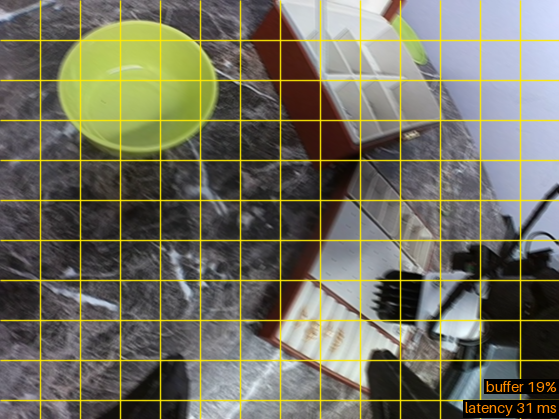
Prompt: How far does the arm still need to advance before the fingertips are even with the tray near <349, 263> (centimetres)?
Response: about 15.9 cm

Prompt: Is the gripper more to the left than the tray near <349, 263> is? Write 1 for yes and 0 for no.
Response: 1

